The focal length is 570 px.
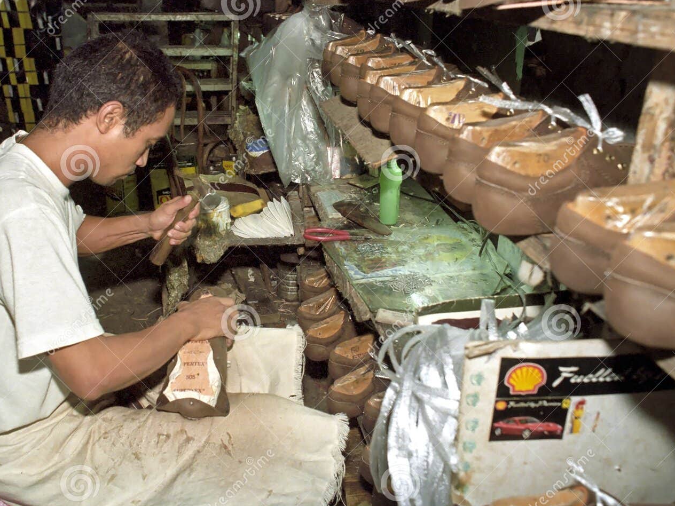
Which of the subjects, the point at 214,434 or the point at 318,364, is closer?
the point at 214,434

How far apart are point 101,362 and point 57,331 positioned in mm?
158

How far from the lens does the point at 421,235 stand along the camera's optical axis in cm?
331

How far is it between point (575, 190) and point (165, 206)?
1.96 meters

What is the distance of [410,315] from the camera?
2.31 meters

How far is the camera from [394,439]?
1635 mm

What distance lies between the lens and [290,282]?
4876mm

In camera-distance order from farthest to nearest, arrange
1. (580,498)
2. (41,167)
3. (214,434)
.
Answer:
(214,434), (41,167), (580,498)

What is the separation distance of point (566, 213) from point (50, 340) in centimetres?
139

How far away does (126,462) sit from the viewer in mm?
2052

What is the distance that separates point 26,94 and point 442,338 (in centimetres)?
813

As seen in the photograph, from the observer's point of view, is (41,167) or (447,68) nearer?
(41,167)

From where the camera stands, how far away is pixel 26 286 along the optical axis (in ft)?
5.27

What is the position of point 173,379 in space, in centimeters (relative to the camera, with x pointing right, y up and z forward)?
(-63, -49, 220)

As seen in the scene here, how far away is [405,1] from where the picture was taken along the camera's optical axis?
2051mm

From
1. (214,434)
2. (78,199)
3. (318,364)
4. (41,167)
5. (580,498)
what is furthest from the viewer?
(78,199)

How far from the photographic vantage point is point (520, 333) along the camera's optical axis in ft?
5.54

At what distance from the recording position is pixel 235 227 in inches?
162

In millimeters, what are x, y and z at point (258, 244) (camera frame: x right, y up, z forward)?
(-554, 61, 3994)

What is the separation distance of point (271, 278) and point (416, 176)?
119 inches

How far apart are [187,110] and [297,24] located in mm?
2999

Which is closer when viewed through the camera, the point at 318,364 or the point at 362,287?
the point at 362,287

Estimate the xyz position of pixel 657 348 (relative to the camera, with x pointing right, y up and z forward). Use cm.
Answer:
(57, -17, 104)
